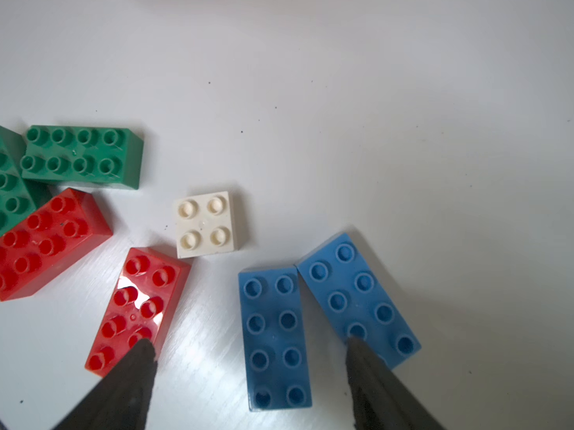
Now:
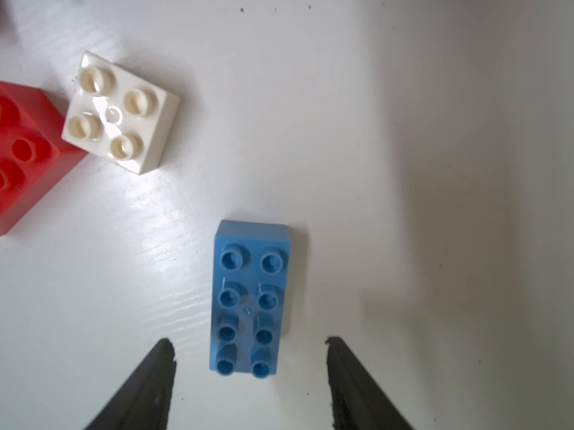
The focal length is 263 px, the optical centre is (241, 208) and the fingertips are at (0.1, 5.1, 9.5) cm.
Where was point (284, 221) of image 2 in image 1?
[337, 230]
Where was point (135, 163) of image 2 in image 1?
[228, 244]
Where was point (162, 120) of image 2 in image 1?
[232, 209]
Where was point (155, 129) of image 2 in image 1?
[230, 215]
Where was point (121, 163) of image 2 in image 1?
[219, 249]
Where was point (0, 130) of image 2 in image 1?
[141, 276]
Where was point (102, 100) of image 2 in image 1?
[194, 219]
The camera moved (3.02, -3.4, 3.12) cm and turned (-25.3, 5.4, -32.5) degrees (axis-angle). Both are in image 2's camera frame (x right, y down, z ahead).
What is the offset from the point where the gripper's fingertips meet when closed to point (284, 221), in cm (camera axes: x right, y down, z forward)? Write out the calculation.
In image 1: (337, 230)
Lens distortion: small
Corrected for the turn = (337, 230) rotated by (25.3, -5.4, 32.5) degrees = (318, 160)
Disparity in y = 160 - 221 = -61 px
Pixels from centre = 160 - 208 = -48 px
Depth = (focal length · move down - pixels from centre · move ahead) / disparity = (263 · (-3.4) - (-48) · 3.12) / (-61) = (-894.2 - (-149.76)) / (-61) = -744.44 / (-61) = 12.2 cm
Right of the camera = (x - centre x) · depth / focal length = (284 - 241) · 12.2 / 263 = 2.0 cm
Down from the camera = (y - centre y) · depth / focal length = (221 - 208) · 12.2 / 263 = 0.6 cm
From the fingertips = (right, down, depth) - fingertips = (2.0, 0.6, 12.2) - (0.1, 5.1, 9.5) = (1.9, -4.5, 2.7) cm
Is that point where the fingertips would close? no
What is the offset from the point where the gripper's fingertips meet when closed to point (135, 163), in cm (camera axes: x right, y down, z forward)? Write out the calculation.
In image 1: (228, 244)
Lens distortion: small
Corrected for the turn = (228, 244) rotated by (25.3, -5.4, 32.5) degrees = (218, 110)
Disparity in x = 218 - 135 = 83 px
Pixels from centre = 218 - 241 = -23 px
Depth = (focal length · move right - pixels from centre · move ahead) / disparity = (263 · 3.02 - (-23) · 3.12) / 83 = (794.26 - (-71.76)) / 83 = 866.02 / 83 = 10.4 cm
Right of the camera = (x - centre x) · depth / focal length = (135 - 241) · 10.4 / 263 = -4.2 cm
Down from the camera = (y - centre y) · depth / focal length = (163 - 208) · 10.4 / 263 = -1.8 cm
From the fingertips = (right, down, depth) - fingertips = (-4.2, -1.8, 10.4) - (0.1, 5.1, 9.5) = (-4.3, -6.9, 0.9) cm
Is that point where the fingertips would close? no
